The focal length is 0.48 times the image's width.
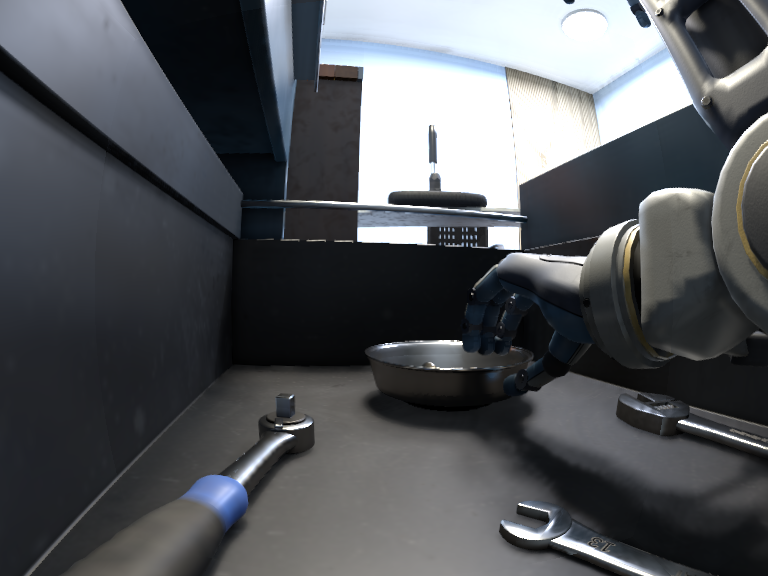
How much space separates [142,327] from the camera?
18.3cm

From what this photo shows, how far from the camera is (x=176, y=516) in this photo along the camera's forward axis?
0.088m

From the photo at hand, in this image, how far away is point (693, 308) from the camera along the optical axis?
8.6 centimetres

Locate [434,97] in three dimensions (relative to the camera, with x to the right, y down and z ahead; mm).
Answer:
(443, -1671, 2917)

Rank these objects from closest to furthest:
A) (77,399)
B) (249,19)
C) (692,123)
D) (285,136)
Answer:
(77,399), (249,19), (692,123), (285,136)

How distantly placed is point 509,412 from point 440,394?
0.064 metres

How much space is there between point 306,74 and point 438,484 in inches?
19.05

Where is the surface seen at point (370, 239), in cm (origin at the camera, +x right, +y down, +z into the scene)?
(-10.3, -37.1, 279.8)

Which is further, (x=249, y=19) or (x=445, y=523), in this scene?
(x=249, y=19)

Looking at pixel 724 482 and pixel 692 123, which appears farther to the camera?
pixel 692 123

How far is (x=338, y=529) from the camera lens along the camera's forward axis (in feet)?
0.405

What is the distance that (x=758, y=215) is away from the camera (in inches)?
2.37

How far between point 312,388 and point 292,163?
37.3cm

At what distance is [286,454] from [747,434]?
11.12 inches

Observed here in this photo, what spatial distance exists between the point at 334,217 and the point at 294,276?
15.7 cm

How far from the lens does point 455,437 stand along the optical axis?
0.224 meters

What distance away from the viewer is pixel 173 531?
0.080 metres

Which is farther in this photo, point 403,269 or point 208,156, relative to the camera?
point 403,269

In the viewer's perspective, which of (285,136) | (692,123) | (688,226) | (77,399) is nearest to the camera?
(688,226)

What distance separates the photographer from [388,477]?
17.1 centimetres

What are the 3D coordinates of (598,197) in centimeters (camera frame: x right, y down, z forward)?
(24.0, -10.1, 35.6)

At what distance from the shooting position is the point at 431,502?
5.72 inches

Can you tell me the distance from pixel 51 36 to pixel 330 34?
3395mm
